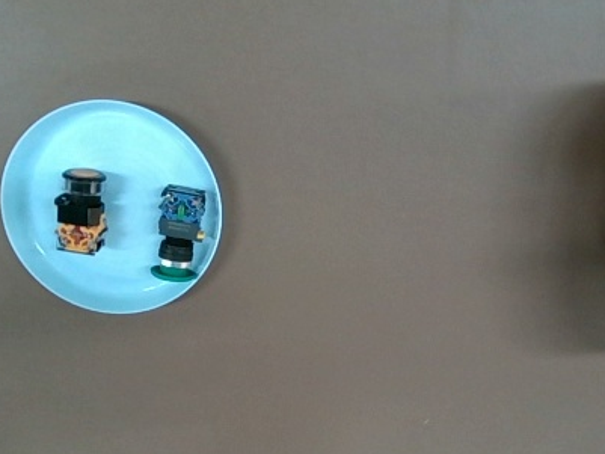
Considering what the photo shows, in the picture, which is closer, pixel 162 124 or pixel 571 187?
pixel 162 124

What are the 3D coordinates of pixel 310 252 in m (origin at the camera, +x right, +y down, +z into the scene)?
(0.007, 0.024, 0.530)

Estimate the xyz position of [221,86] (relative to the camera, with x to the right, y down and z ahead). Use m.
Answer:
(-0.068, -0.116, 0.491)

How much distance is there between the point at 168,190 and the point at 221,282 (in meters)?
0.102

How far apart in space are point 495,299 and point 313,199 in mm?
198

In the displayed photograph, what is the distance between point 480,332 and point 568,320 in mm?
85

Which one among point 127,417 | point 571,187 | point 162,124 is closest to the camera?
point 162,124

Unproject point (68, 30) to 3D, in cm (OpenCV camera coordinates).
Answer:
(-18.9, -15.8, 47.6)

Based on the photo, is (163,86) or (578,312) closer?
(163,86)

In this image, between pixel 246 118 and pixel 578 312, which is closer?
pixel 246 118

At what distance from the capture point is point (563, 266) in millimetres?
542

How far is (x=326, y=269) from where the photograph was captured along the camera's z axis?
535mm

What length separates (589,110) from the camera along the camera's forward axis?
50.7 centimetres

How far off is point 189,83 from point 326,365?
0.287 meters

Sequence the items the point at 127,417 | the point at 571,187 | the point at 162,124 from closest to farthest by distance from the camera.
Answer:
the point at 162,124 → the point at 571,187 → the point at 127,417

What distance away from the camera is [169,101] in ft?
1.617

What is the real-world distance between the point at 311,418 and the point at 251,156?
266 millimetres

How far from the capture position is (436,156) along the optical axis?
512mm

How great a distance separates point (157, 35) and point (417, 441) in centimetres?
45.3

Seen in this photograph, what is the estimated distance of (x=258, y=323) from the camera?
0.546 metres

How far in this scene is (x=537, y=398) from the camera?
577mm

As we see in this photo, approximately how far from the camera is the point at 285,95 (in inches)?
19.48

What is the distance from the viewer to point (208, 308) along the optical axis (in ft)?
1.773
